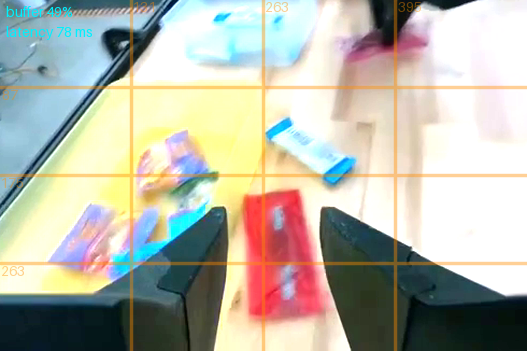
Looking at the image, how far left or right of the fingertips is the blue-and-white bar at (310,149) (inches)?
Right: 2.1 inches.
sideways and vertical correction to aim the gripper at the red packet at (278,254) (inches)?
Right: 0.7 inches and down: 4.3 inches.
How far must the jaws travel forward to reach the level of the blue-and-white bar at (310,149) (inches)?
8.6 inches.
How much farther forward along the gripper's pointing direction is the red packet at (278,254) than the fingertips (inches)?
5.4 inches.
